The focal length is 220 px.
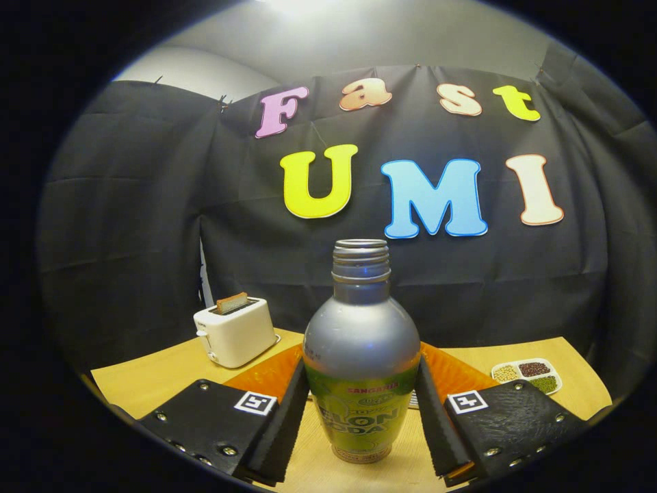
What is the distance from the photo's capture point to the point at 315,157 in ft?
2.550

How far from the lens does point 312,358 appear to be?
3.89 inches

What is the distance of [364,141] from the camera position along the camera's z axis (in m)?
0.706

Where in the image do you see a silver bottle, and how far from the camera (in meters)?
[361, 342], 0.090 meters

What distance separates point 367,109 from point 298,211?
1.728 ft

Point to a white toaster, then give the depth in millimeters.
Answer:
(234,331), 471 millimeters

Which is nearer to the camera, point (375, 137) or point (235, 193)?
point (375, 137)

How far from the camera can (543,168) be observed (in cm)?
43.4

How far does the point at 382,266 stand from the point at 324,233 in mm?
642

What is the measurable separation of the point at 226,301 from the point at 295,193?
487mm

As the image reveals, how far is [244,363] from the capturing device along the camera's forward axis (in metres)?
0.456

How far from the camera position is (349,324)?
96 millimetres

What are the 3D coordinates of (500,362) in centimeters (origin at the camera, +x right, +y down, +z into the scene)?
(38.3, 30.9, 33.4)

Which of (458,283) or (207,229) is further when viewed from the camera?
(207,229)

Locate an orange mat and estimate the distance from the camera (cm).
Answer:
(263, 374), 9.7 cm

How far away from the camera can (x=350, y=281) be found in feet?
0.329

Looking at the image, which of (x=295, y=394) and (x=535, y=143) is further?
(x=535, y=143)

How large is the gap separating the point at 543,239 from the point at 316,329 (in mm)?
735

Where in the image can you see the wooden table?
[146, 384]

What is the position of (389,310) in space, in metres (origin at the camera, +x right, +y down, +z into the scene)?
(0.029, 0.036, 0.102)

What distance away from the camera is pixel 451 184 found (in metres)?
0.584
